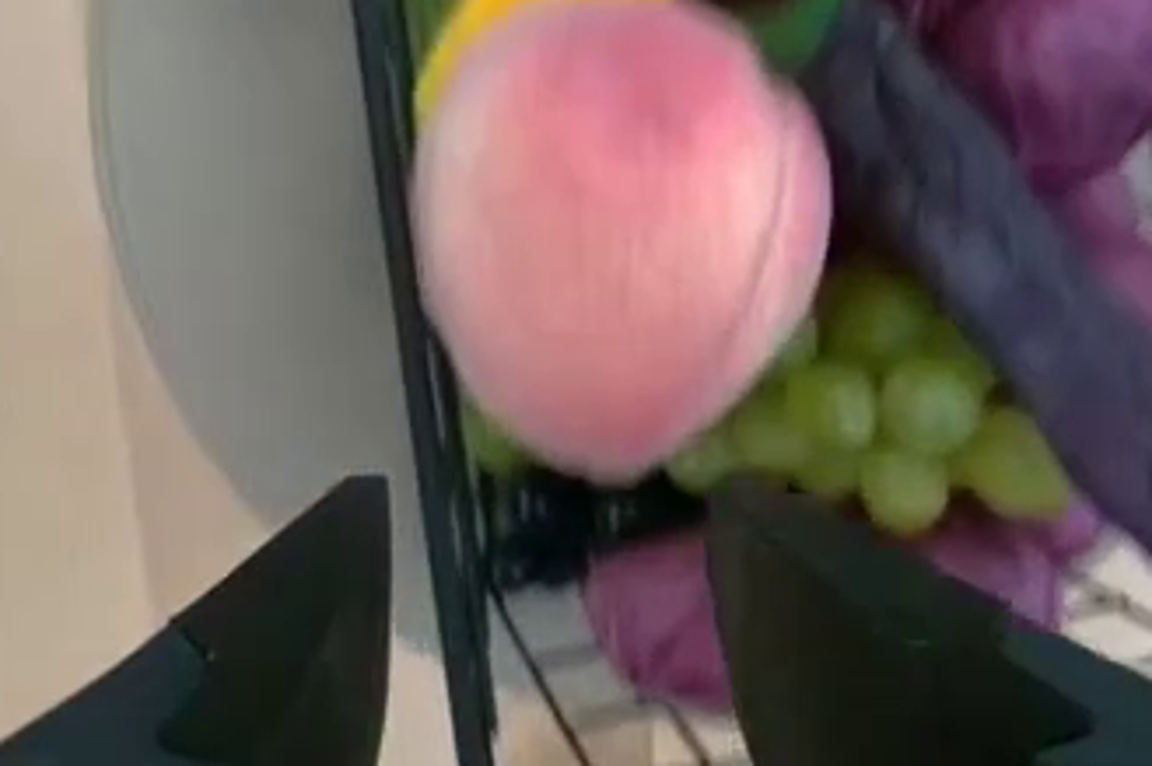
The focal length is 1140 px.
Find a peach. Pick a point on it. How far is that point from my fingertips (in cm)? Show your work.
Where the fingertips would meet: pixel (564, 533), depth ≈ 10.9 cm
Peach: pixel (618, 169), depth ≈ 16.6 cm
Ahead = object depth - fingertip depth = 16.6 - 10.9 = 5.7 cm
Right of the fingertips ≈ 1.3 cm
Down from the fingertips ≈ -4.3 cm
Straight-line distance = sqrt(ahead^2 + right^2 + down^2) = sqrt(5.7^2 + 1.3^2 + (-4.3)^2) = 7.3 cm
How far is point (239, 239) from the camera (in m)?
0.306
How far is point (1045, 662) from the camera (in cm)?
7.1
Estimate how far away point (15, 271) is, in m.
0.296
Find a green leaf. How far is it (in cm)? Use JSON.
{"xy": [789, 29], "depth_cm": 18.8}
